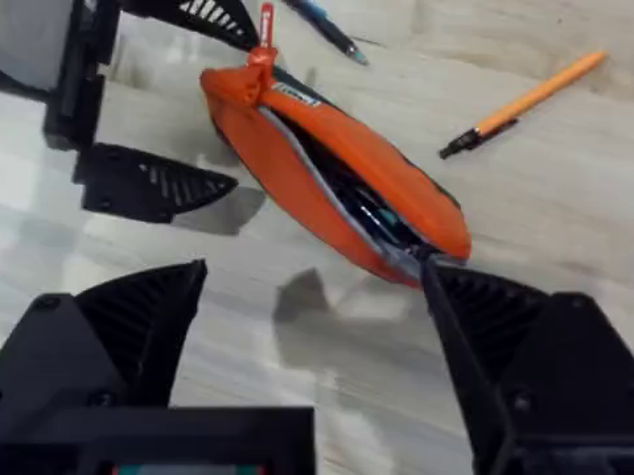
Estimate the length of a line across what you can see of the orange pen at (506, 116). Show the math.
Physical span ≈ 14.3 cm
Endpoints: (444, 158), (604, 51)
Apparent span = sqrt((604 - 444)^2 + (158 - 51)^2) = 192 px
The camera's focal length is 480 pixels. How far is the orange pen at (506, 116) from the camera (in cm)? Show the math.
Depth = focal length * physical span / apparent span = 480 * 14.3 / 192 = 35.8 cm
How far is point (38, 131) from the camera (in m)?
0.443
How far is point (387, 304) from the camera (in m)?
0.385
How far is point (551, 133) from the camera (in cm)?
37.8
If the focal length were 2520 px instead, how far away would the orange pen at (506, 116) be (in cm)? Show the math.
Depth = focal length * physical span / apparent span = 2520 * 14.3 / 192 = 187.7 cm
